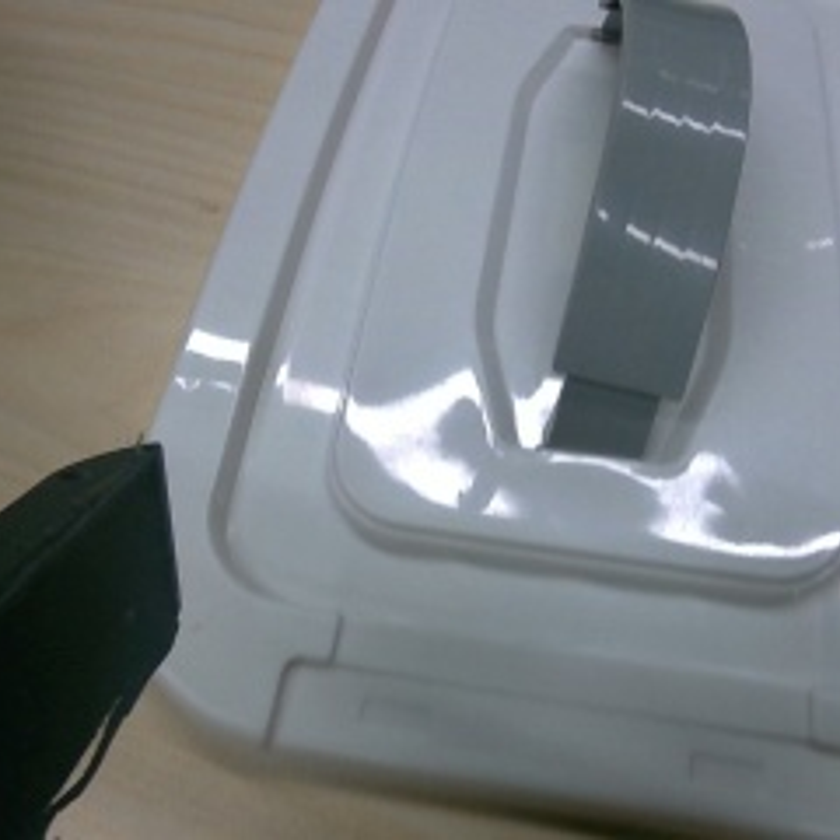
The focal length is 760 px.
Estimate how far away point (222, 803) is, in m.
0.129
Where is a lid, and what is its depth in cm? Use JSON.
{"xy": [596, 509], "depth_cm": 13.8}
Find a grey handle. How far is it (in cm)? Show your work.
Location: (652, 225)
Edges: (588, 218), (726, 244)
Span in pixels = √((726 − 588)² + (244 − 218)²) = 140 px
True span ≈ 2.4 cm
Depth = focal length × true span ÷ span in pixels = 760 × 2.4 ÷ 140 = 13.0 cm
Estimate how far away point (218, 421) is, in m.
0.150
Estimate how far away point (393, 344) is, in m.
0.161
